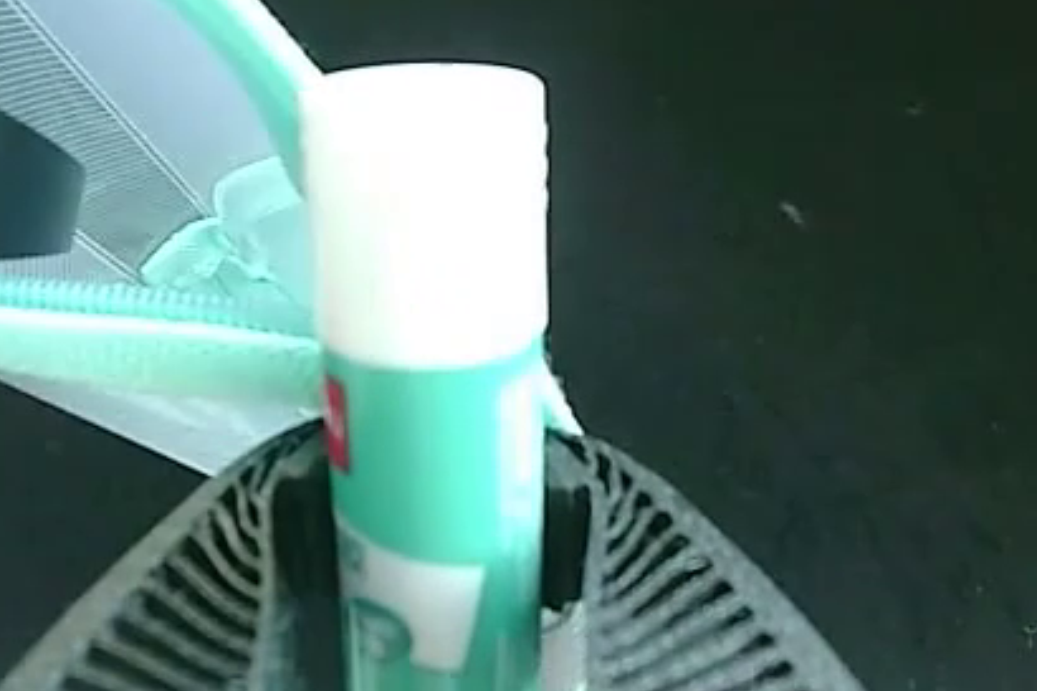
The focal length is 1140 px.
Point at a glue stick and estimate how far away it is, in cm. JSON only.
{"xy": [426, 158], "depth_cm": 10.1}
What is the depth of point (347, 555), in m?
0.11
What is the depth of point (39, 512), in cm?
32.5
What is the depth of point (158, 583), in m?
0.10
